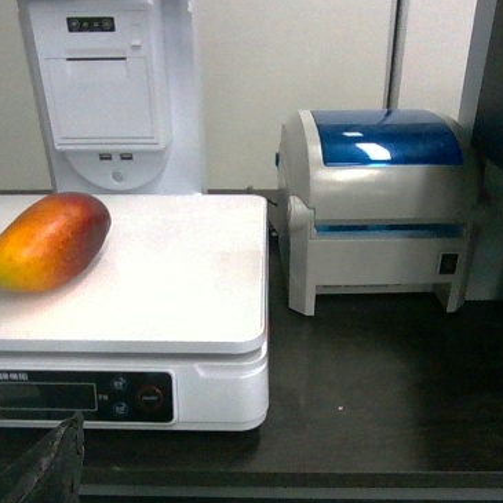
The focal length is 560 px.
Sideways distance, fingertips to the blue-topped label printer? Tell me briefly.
About 9.7 cm to the right, I think.

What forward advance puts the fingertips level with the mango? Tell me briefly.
27.9 cm from the fingertips.

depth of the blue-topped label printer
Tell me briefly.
49.1 cm.

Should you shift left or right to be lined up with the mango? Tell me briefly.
Left!

